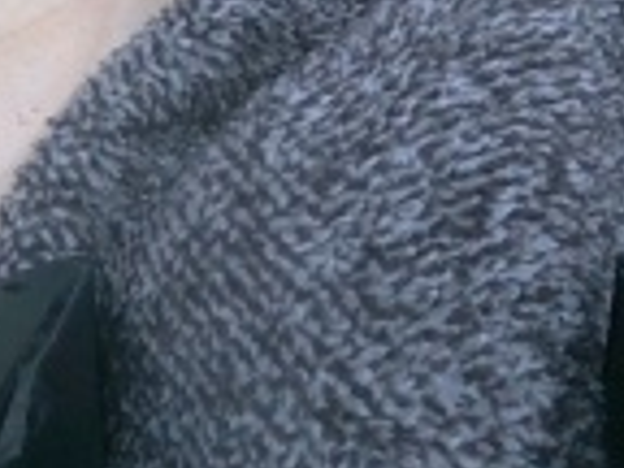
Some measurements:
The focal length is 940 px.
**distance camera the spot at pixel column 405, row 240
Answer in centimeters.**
about 9.4 centimeters

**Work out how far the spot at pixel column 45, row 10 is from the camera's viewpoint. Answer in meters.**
about 0.152 meters

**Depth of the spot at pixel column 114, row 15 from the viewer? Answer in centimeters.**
about 15.3 centimeters

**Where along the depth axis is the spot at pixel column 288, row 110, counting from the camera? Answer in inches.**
about 4.1 inches

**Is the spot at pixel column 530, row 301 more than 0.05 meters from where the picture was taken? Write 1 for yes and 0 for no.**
1

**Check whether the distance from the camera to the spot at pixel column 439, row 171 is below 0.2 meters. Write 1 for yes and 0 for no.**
1

